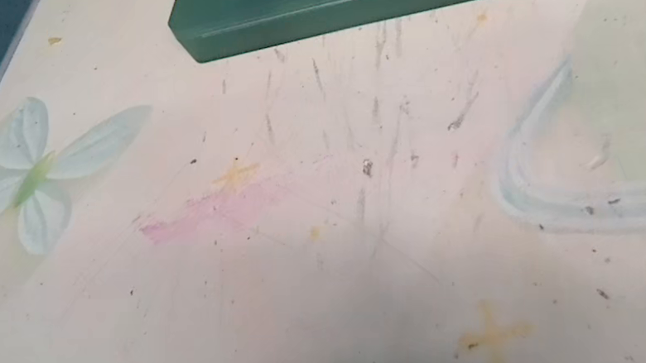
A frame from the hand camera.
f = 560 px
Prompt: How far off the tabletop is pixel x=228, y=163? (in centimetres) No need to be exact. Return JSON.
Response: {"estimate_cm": 0}

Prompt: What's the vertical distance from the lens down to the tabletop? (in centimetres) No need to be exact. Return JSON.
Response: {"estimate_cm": 19}

